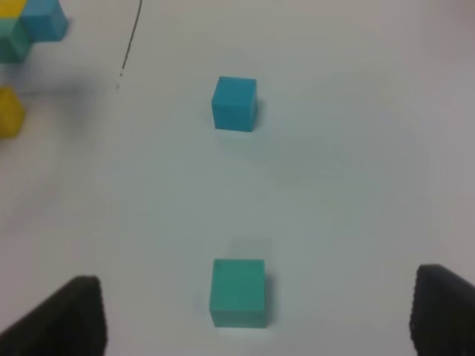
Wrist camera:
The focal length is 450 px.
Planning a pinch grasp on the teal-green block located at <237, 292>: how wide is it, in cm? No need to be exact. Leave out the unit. 4
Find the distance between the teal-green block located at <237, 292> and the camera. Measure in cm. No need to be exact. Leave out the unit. 31
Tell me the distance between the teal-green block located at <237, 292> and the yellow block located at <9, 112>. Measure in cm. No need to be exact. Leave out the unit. 29
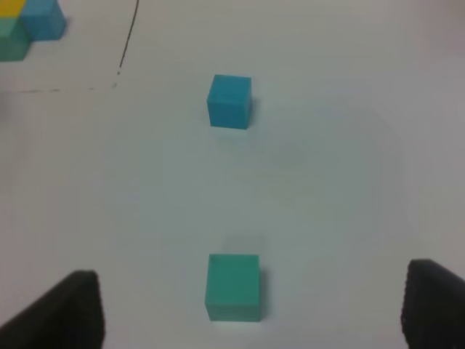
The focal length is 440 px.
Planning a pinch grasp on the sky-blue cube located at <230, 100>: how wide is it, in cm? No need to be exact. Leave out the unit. 4
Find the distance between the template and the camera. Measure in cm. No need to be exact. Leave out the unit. 52
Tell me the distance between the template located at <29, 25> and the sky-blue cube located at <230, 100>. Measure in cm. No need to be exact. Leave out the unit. 28
